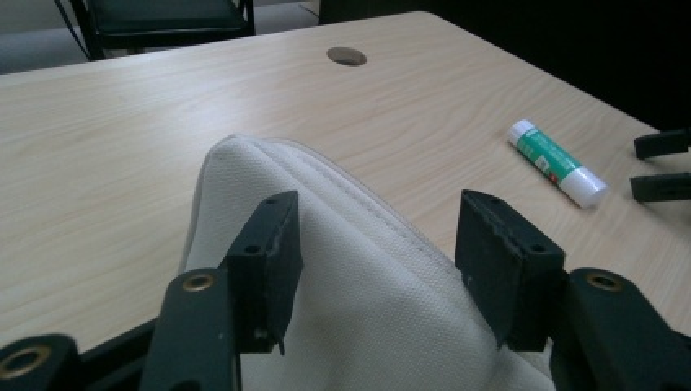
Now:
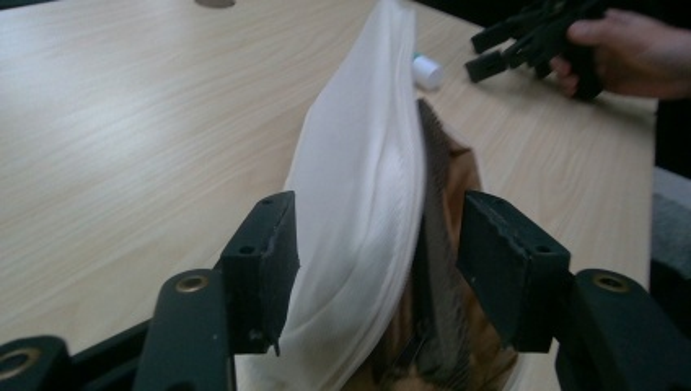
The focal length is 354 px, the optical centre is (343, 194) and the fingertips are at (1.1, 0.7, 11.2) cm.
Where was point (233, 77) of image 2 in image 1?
[363, 158]
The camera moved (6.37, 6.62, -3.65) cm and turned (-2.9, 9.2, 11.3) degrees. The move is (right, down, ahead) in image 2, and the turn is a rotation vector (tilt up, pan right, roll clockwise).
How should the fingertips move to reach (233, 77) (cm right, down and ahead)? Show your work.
Same point in image 1: (363, 158)
Lens distortion: small
Without the rotation = (363, 158) rotated by (2.9, -9.2, -11.3) degrees = (297, 142)
Parallax in y = 142 - 77 = 65 px
Pixels from centre = 142 - 194 = -52 px
Depth = (focal length × move down - pixels from centre × move ahead) / parallax = (354 × 6.62 - (-52) × (-3.65)) / 65 = (2343.48 - 189.8) / 65 = 2153.68 / 65 = 33.1 cm
Right of the camera ≈ -10.3 cm
Down from the camera ≈ -11.1 cm
From the fingertips = (right, down, depth) - fingertips = (-10.3, -11.1, 33.1) - (1.1, 0.7, 11.2) = (-11.4, -11.8, 21.9) cm
If I closed now, would that point be between the fingertips? no
